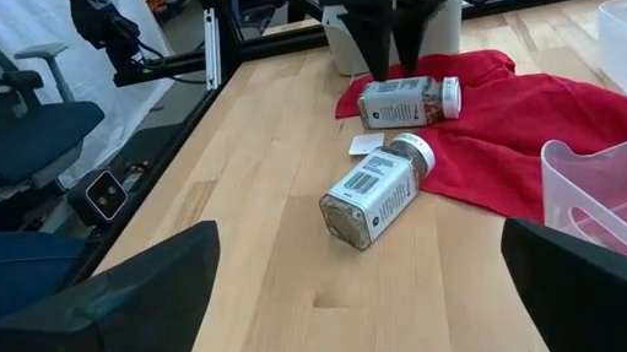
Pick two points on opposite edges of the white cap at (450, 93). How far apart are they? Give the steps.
Physical size ≈ 4.2 cm
Edge pixels: (450, 77), (450, 117)
Size in pixels = 117 − 77 = 40 px
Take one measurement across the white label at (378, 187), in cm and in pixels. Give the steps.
Physical size ≈ 5.3 cm
Edge pixels: (357, 164), (400, 211)
Size in pixels = √((400 − 357)² + (211 − 164)²) = 64 px
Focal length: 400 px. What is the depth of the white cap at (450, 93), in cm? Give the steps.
Depth = focal length × physical size / size in pixels = 400 × 4.2 / 40 = 42.0 cm
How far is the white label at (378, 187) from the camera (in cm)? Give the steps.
Depth = focal length × physical size / size in pixels = 400 × 5.3 / 64 = 33.1 cm
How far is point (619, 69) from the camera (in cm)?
40.4
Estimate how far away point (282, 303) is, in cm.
30.4
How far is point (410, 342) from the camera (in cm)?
25.7
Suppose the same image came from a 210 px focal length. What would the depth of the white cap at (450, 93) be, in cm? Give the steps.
Depth = focal length × physical size / size in pixels = 210 × 4.2 / 40 = 22.1 cm
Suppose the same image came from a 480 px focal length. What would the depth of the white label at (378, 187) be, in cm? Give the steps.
Depth = focal length × physical size / size in pixels = 480 × 5.3 / 64 = 39.8 cm
